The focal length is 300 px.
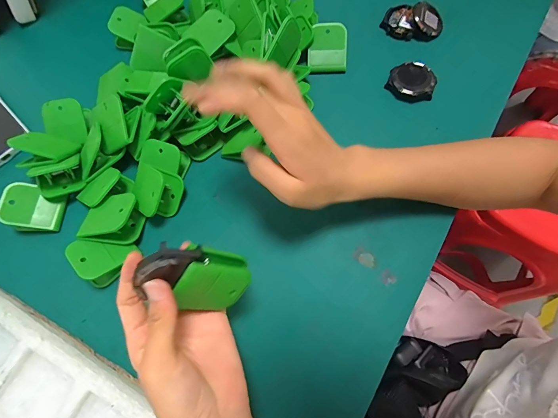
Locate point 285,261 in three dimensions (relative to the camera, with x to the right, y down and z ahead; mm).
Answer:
(7, 51, 297)

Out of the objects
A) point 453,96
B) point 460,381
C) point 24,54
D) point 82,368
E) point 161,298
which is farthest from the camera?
point 453,96

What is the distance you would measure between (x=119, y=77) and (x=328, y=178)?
290 mm

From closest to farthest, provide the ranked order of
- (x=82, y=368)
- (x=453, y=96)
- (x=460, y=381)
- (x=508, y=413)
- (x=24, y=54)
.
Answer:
(x=82, y=368) < (x=508, y=413) < (x=460, y=381) < (x=24, y=54) < (x=453, y=96)

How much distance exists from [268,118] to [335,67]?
8.46 inches

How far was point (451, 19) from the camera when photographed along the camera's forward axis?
1.753 ft

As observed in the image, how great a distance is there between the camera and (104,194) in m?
0.32

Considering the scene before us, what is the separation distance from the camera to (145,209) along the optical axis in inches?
12.11

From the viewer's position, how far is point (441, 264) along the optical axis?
832 mm

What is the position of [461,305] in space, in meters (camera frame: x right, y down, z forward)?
(0.274, 0.145, 0.452)

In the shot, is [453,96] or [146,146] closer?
[146,146]

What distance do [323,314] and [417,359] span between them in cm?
21.6

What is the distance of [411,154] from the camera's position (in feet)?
0.89

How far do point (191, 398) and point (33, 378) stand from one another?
17.5 cm

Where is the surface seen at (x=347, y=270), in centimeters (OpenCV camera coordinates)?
(6.6, 6.0, 29.4)

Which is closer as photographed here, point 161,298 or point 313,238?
point 161,298

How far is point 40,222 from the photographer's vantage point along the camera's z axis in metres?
0.32

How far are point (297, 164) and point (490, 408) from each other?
30.5cm

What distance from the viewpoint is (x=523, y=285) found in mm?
689

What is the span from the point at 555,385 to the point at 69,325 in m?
0.44

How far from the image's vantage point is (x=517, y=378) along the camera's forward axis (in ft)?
0.98

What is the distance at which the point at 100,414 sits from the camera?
9.81 inches

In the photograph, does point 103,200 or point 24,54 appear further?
point 24,54
